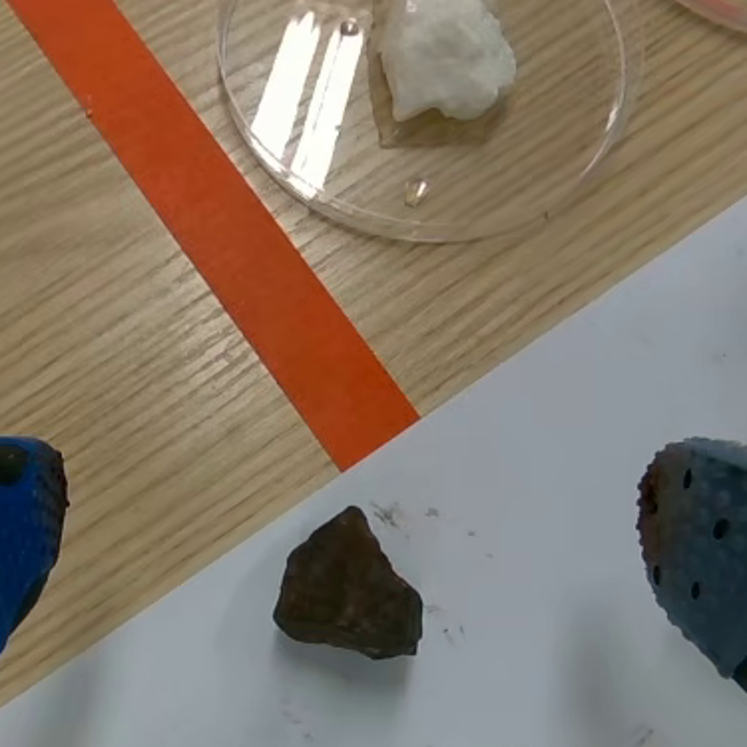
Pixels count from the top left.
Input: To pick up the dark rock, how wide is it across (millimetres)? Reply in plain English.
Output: Looks like 24 mm.
